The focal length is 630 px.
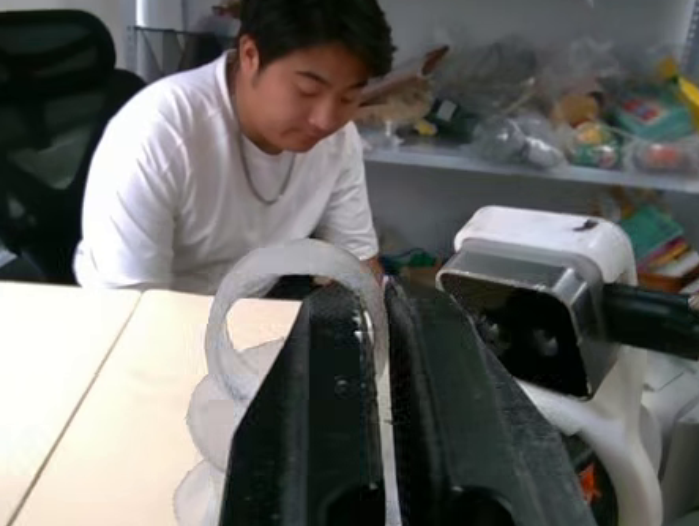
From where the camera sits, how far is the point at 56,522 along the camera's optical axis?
0.35 m

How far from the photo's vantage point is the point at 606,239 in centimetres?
16.9

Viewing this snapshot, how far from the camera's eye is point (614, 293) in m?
0.16

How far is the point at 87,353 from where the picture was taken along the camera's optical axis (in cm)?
51.3

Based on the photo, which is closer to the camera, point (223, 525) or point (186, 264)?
point (223, 525)

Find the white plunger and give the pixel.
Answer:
(278, 280)

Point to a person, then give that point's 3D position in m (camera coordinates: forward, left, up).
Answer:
(262, 171), at (0.892, 0.125, 0.132)

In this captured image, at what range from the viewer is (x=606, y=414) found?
173mm

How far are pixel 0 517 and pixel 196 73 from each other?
65.0 cm

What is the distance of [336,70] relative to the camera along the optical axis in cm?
77.4

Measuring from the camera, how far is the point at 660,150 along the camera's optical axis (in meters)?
1.51

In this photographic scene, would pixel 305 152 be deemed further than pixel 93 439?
Yes

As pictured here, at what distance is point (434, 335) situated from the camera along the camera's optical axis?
79 mm

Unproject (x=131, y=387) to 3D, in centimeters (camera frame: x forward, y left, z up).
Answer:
(47.6, 16.9, -9.7)

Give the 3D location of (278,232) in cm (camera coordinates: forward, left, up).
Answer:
(95.7, 10.9, 4.6)

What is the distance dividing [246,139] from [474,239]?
2.376ft

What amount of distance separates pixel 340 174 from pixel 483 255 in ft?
2.85

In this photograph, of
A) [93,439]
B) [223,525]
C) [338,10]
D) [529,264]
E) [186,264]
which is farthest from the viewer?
[186,264]

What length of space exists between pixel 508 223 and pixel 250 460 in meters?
0.13
